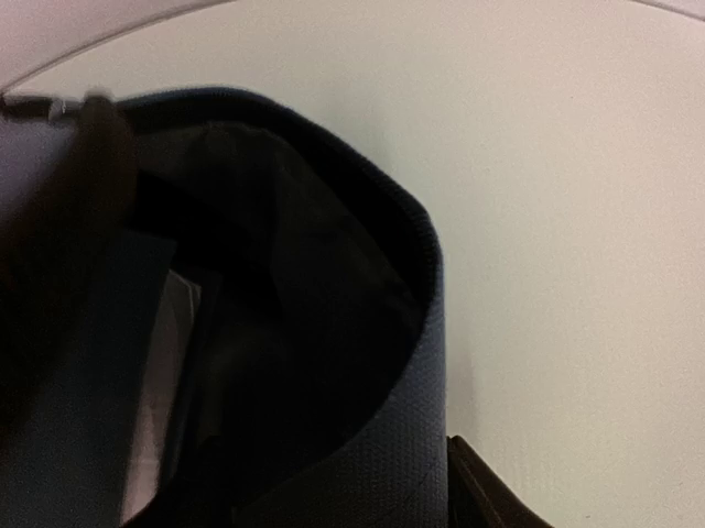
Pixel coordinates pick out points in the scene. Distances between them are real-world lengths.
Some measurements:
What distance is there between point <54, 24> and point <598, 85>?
0.540 meters

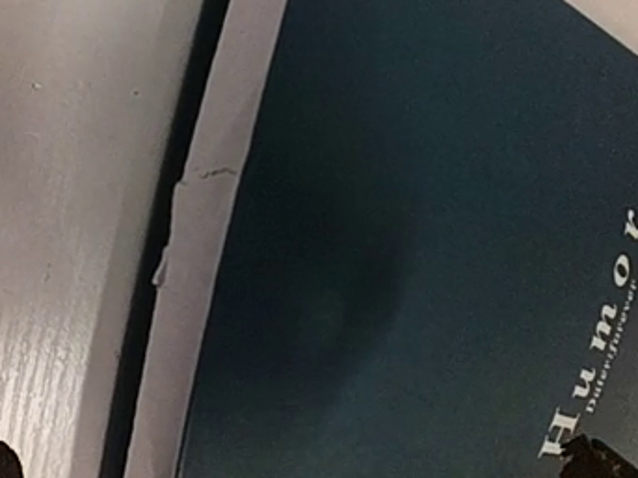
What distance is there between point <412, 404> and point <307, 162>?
0.065 meters

